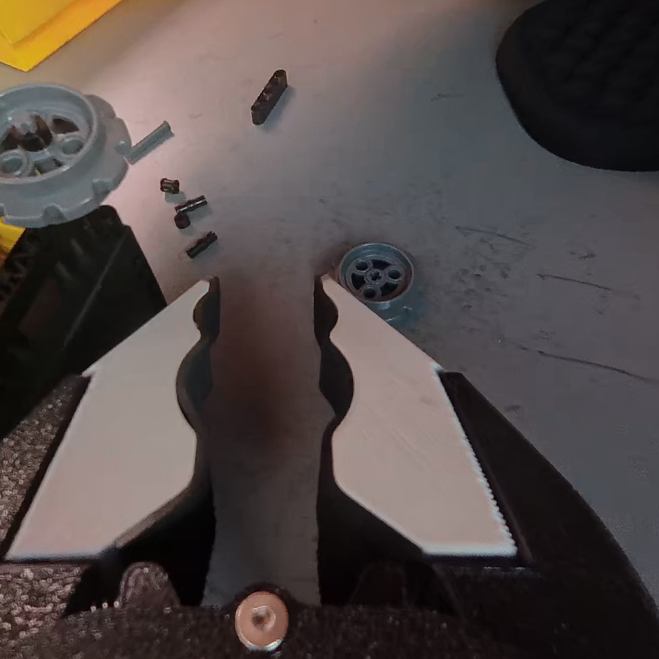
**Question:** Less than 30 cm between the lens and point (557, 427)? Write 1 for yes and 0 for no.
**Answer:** 1

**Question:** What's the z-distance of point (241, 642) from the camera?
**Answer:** The camera is 5.0 cm from point (241, 642).

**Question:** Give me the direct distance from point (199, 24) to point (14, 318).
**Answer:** Around 28.8 cm, point to point.

